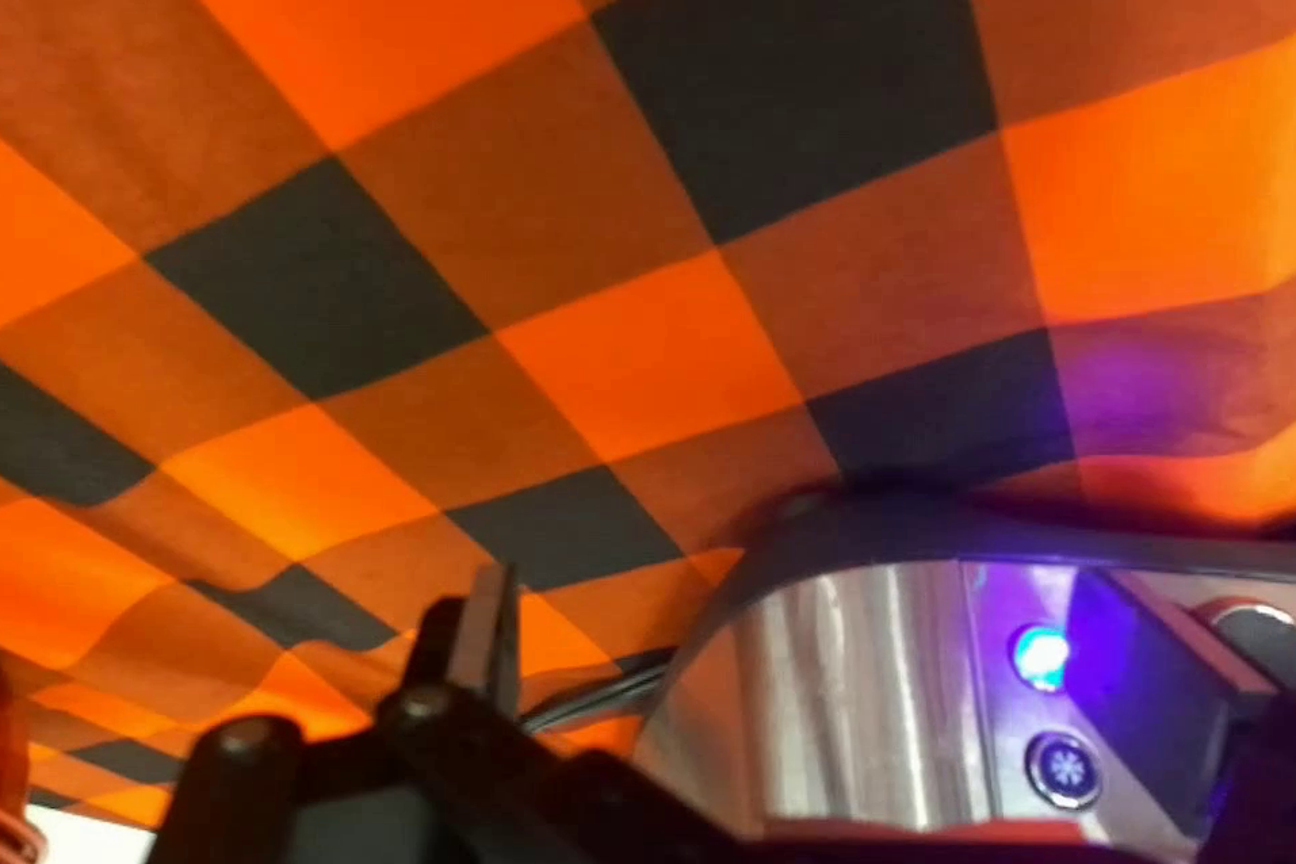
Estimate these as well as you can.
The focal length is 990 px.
### camera frame: the location of the dark snowflake button at (1066, 768) relative to the lit blue button at (1040, 656), as left/right, up/down, forward/back distances? Give it in inches.
right by 0.0 inches; down by 0.6 inches; back by 0.3 inches

### So the gripper opens to 0.9 inches. Is the dark snowflake button at (1066, 768) too wide for it?
[a] No [b] Yes
a

